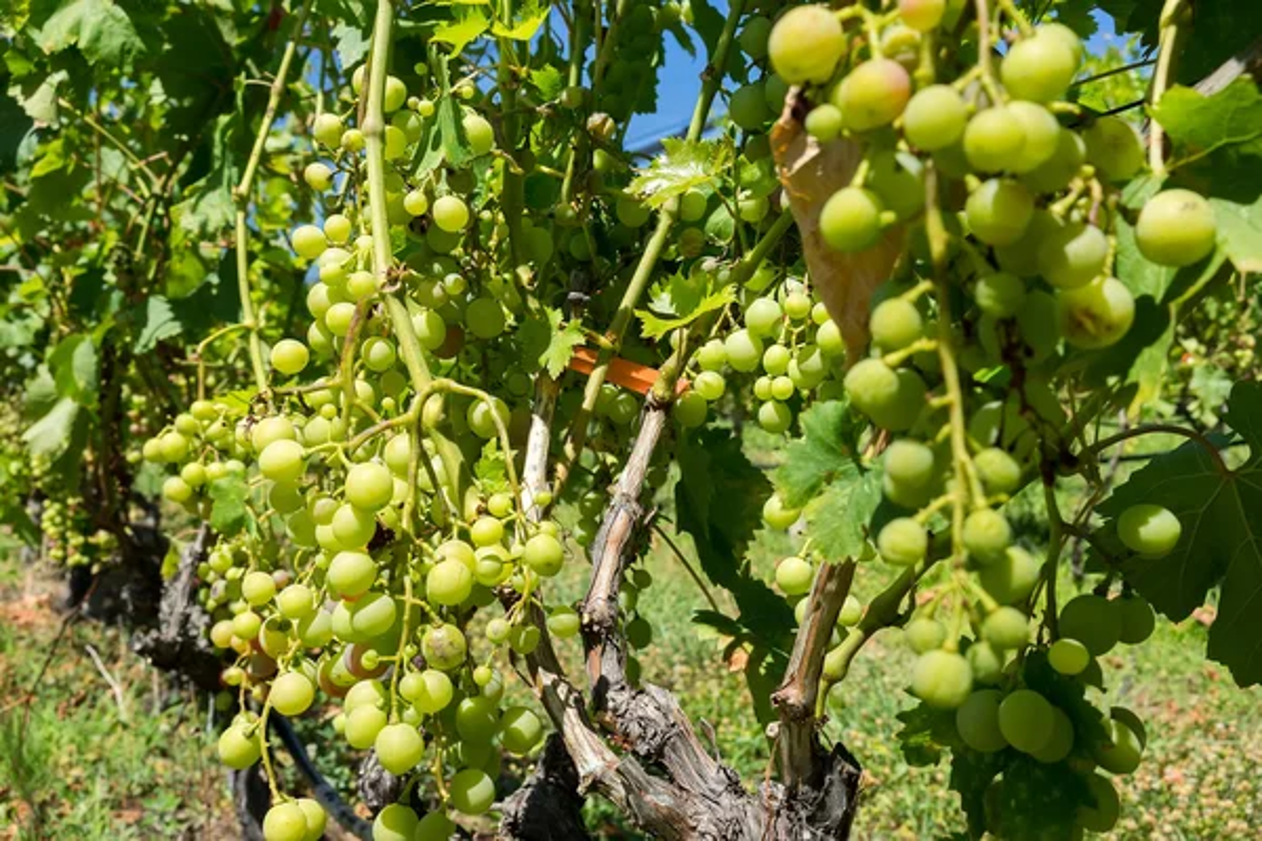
- How much distance separates the camera from the green grape at x=1176, y=228? (Unit: cm) A rough figure will do. Digits only.
= 33
- Please give distance of the green leaf at x=728, y=528 from the grape leaf at x=819, y=453. (Unit: cm) A rough figure will do. Digits only.
= 24
- Would a ruler show the single grape at x=1096, y=314 as wider than 4 centimetres?
= No
